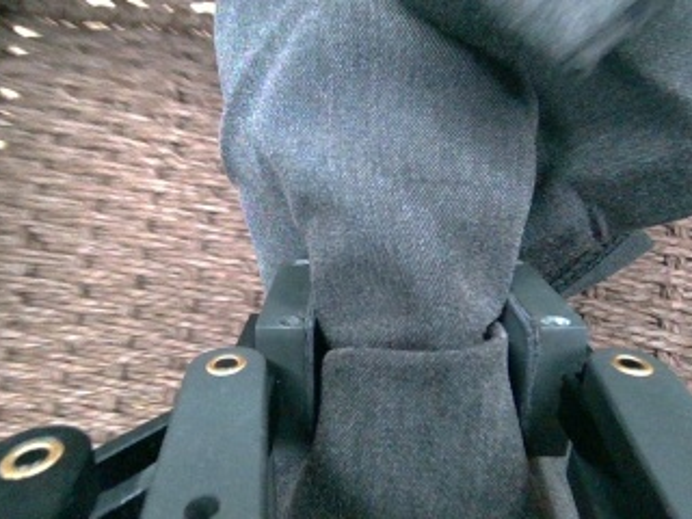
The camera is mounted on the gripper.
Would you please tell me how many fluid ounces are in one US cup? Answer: There are 8 US fluid ounces in one US cup.
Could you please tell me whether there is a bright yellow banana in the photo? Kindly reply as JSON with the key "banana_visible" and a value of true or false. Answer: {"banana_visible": false}
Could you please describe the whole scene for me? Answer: Dark gripper fingers with brass-coloured rings sit at the lower left and right, on either side of some greyish-blue fabric. The fabric is folded and bunched, and it extends up to the top of the view. Behind it is a brown woven surface.
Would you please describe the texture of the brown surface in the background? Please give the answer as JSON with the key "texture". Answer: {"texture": "woven"}
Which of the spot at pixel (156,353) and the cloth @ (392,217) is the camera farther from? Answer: spot at pixel (156,353)
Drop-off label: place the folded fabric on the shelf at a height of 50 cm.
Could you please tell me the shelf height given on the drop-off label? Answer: 50 cm
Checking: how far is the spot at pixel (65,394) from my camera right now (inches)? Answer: 7.5
